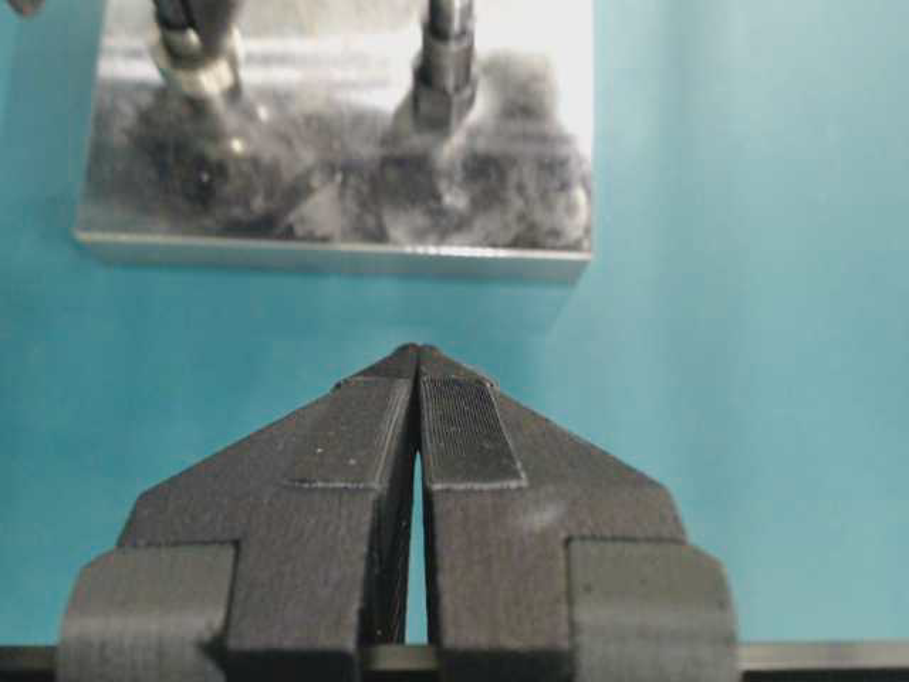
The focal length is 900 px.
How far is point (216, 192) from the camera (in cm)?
25.4
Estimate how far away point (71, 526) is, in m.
0.25
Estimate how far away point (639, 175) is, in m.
0.28
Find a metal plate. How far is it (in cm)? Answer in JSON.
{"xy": [307, 174], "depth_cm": 25.6}
